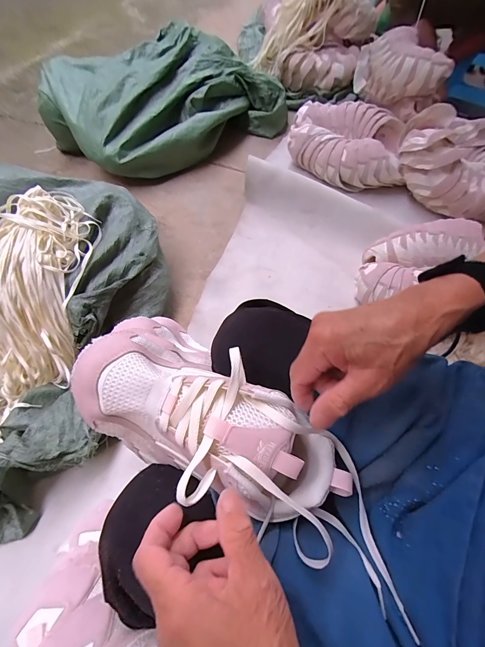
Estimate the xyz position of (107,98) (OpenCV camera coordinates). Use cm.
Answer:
(-45.0, -74.6, 104.0)

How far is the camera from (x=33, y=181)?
71.5cm

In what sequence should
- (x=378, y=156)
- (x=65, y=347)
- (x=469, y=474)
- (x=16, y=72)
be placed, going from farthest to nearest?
(x=16, y=72) → (x=378, y=156) → (x=65, y=347) → (x=469, y=474)

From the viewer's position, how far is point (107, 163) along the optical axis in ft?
3.463

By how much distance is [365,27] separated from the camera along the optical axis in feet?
4.328

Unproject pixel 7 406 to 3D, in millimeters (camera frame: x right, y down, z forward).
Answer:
(-513, 182, 683)

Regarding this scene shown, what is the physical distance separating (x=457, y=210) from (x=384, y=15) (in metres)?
0.934

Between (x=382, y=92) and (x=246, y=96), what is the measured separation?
517mm

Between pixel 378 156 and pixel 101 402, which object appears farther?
pixel 378 156

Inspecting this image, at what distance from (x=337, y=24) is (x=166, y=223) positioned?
3.819 ft

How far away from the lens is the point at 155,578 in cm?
18.1

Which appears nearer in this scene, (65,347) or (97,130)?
(65,347)

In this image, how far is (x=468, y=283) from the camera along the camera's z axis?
0.733 ft

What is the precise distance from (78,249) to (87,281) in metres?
0.069

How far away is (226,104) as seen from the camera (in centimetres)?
122.7

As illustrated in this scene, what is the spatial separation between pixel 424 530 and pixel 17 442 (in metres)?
0.635

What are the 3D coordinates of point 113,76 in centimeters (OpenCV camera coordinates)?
(-44.0, -84.4, 107.0)

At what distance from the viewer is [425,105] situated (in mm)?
1137

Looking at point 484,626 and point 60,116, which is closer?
point 484,626

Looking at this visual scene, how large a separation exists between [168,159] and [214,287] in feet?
1.815

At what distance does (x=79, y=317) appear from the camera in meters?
0.644

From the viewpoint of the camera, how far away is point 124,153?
102.2 cm

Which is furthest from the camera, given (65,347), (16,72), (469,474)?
(16,72)
